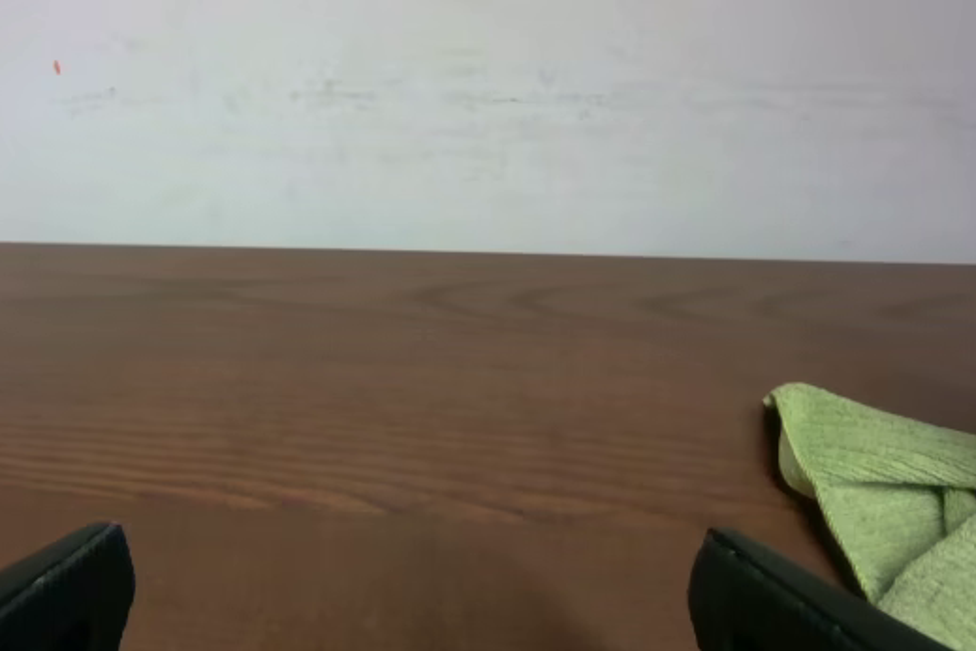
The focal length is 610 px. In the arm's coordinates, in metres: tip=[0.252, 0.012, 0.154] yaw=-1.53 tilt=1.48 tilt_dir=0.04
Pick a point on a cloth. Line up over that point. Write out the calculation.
Cloth: at (901, 476)
Spot straight below the gripper: below the picture
Gap right in the picture ≈ 0.275 m
Gap up in the picture ≈ 0.183 m
Picture right, in the arm's axes = (cos(yaw), sin(yaw)) = (cos(-1.53), sin(-1.53)) = (0.041, -0.999)
Picture up, in the arm's axes = (-sin(yaw), cos(yaw)) = (0.999, 0.041)
Move = gap right · picture right + gap up · picture up = 0.275 · (0.041, -0.999) + 0.183 · (0.999, 0.041) = (0.194, -0.267) m
New position = tip + move = (0.252, 0.012) + (0.194, -0.267) = (0.446, -0.255) m
Distance to move = √(0.194² + (-0.267)²) = 0.330 m
Lined up before moving (within 0.02 m)? 0.330 ≥ 0.02, so no
